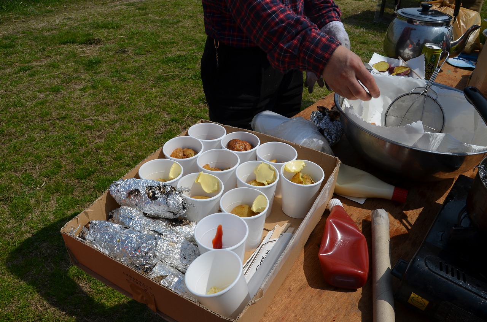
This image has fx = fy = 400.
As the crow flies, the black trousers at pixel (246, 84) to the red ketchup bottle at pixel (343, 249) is 53.9 cm.
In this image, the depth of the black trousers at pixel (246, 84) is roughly 102.5 cm.
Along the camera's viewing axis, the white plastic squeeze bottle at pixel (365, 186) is 75.5 cm out.
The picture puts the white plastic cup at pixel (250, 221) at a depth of 62.3 cm.
